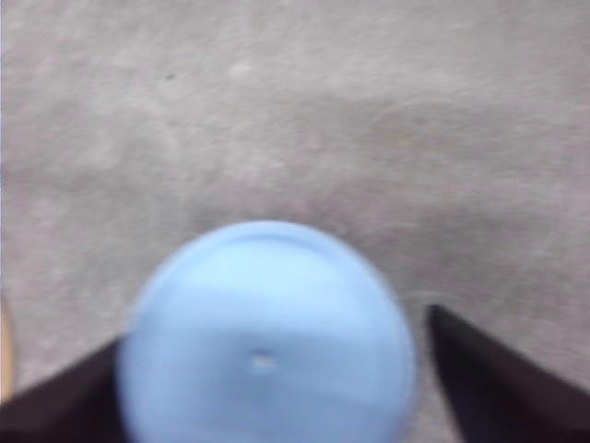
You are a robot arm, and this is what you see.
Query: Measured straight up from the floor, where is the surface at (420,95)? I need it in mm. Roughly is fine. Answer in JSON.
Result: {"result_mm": 0}
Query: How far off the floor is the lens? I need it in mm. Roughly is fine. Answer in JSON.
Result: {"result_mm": 192}
